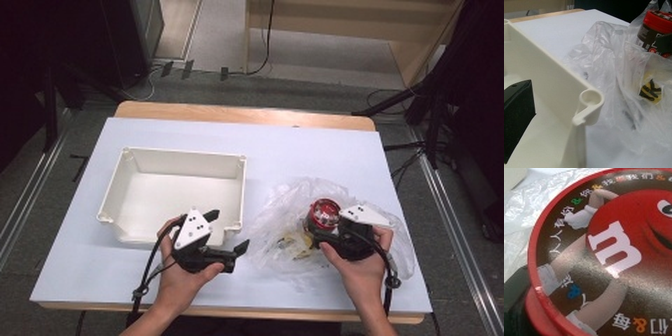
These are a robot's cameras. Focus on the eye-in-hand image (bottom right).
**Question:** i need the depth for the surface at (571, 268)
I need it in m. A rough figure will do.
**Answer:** 0.07 meters

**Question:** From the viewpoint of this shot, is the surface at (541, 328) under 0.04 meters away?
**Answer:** no

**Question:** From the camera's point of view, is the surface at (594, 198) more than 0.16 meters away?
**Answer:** no

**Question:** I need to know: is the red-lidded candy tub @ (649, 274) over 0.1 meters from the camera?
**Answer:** no

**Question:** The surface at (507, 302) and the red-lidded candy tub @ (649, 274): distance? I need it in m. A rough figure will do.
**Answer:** 0.04 meters

